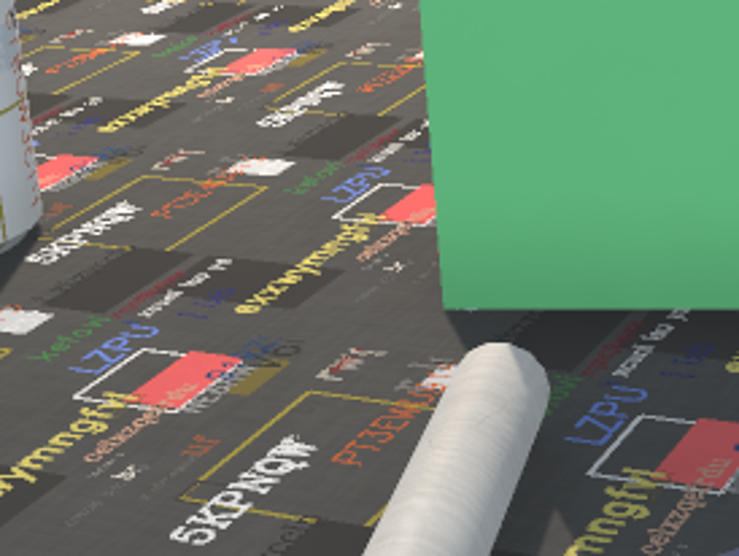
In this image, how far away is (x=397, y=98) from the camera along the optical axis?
877mm

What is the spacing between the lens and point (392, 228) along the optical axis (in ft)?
2.407

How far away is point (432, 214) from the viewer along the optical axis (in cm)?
74.3

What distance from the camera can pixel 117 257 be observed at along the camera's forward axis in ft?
2.389

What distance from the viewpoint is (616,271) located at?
64.4cm

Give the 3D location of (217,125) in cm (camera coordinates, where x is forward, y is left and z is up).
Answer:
(86.3, 5.9, 5.9)

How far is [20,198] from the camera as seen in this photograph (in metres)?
0.738

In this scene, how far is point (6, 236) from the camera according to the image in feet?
2.410

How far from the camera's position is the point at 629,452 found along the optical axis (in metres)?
0.562

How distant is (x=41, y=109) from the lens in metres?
0.907

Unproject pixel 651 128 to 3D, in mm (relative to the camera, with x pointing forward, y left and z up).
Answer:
(627, -79, 42)
